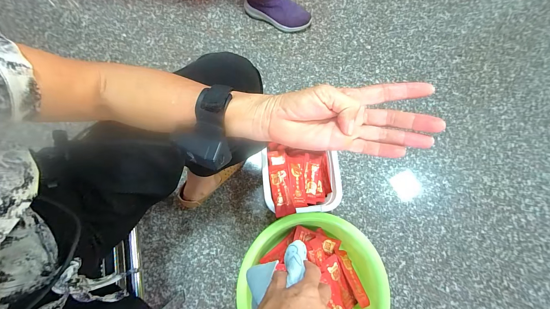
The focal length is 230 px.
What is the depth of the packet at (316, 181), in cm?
63.5
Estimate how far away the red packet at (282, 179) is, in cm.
59.1
